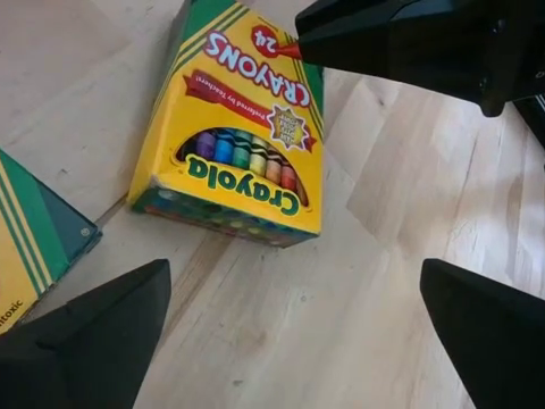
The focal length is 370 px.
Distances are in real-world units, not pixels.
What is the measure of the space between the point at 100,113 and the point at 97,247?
0.052 meters

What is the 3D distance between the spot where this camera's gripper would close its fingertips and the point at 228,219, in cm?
4.3

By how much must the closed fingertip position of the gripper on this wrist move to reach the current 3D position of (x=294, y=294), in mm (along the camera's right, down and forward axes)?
(2, 22, 63)

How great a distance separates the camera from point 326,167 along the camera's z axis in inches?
8.20

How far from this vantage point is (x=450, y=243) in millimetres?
263

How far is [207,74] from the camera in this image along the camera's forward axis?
14.3 cm

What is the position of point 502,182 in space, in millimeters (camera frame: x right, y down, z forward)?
(215, -21, 345)

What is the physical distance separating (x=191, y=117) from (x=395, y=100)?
7.42 inches

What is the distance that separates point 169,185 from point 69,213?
3.3cm

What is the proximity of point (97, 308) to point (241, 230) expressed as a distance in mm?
84

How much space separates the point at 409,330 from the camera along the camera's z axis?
8.41 inches

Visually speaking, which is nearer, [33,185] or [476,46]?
[33,185]

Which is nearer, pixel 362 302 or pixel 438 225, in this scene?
pixel 362 302

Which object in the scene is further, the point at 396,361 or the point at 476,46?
the point at 396,361

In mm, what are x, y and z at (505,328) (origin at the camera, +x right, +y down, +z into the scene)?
(48, 26, 76)

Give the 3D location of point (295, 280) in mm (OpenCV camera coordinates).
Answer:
(11, 36, 175)

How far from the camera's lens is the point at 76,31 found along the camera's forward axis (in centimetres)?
14.3

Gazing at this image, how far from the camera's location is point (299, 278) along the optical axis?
0.578ft

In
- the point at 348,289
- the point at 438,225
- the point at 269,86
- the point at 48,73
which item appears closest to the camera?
the point at 48,73

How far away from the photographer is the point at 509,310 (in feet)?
0.248

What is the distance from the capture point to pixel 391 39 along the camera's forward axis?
5.41 inches

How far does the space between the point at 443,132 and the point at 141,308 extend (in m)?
0.288

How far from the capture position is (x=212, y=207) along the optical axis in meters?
0.133

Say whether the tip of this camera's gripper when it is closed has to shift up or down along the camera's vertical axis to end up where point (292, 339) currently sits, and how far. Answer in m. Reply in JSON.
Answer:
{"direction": "down", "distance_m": 0.041}

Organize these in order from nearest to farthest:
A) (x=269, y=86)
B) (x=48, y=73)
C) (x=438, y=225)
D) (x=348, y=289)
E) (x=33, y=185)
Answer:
(x=33, y=185) → (x=48, y=73) → (x=269, y=86) → (x=348, y=289) → (x=438, y=225)

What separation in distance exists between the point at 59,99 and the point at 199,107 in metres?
0.051

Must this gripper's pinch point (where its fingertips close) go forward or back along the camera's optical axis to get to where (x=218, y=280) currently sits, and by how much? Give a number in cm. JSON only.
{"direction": "forward", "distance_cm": 4.2}
